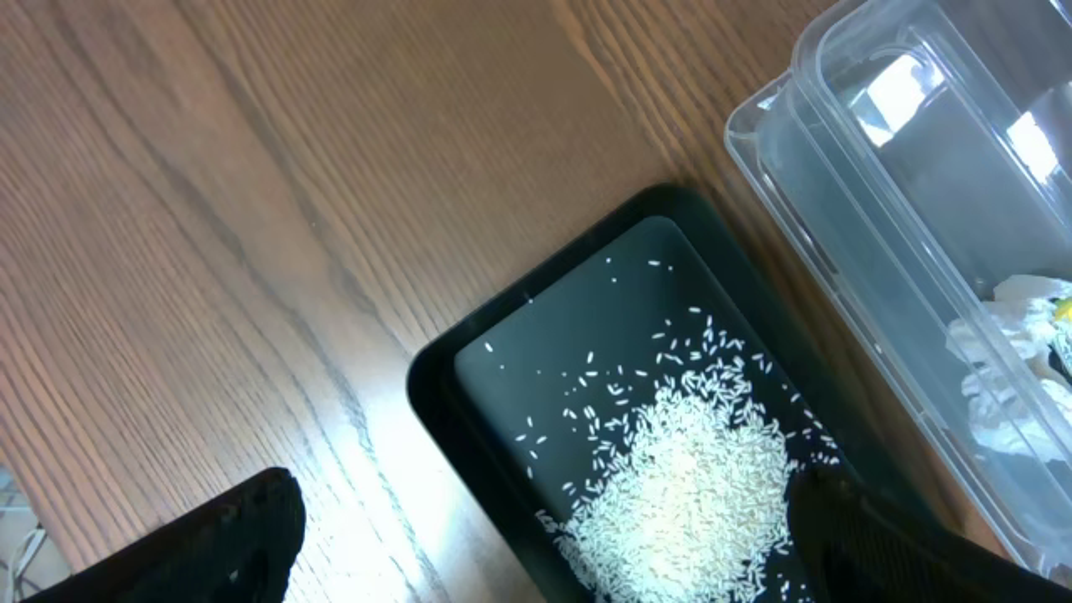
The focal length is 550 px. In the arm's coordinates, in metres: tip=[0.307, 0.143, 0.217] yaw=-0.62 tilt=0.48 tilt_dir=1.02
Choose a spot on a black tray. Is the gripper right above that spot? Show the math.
Black tray: pixel (496, 374)
Spot straight below the gripper: (550, 370)
Error right in the image ≈ -0.032 m
Error up in the image ≈ -0.003 m
Image right, in the arm's axes = (cos(yaw), sin(yaw)) = (cos(-0.62), sin(-0.62)) = (0.814, -0.581)
Image up, in the arm's axes = (-sin(yaw), cos(yaw)) = (0.581, 0.814)
Move = error right * image right + error up * image up = -0.032 * (0.814, -0.581) + (-0.003) * (0.581, 0.814) = (-0.028, 0.016) m
Target = tip + move = (0.307, 0.143) + (-0.028, 0.016) = (0.279, 0.159) m
Distance to move = sqrt((-0.028)^2 + 0.016^2) = 0.032 m
Lined up (within 0.02 m)? 0.032 >= 0.02, so no
